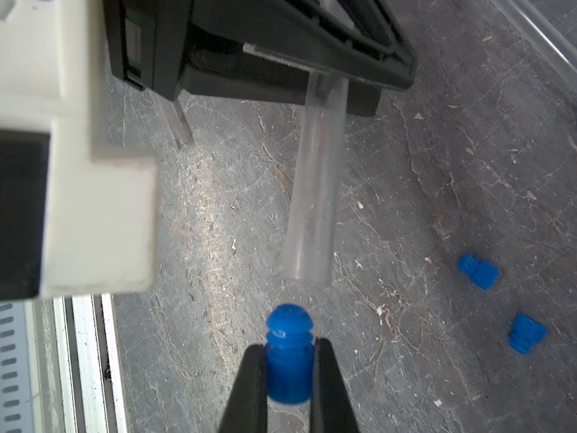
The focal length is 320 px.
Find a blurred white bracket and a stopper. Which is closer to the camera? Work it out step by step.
Blurred white bracket: at (66, 109), depth ~ 5.9 cm
Stopper: at (289, 372), depth ~ 8.7 cm
Comparison: 5.9 < 8.7
Closer: blurred white bracket
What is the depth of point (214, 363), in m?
0.250
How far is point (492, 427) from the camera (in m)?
0.208
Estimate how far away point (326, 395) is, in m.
0.077
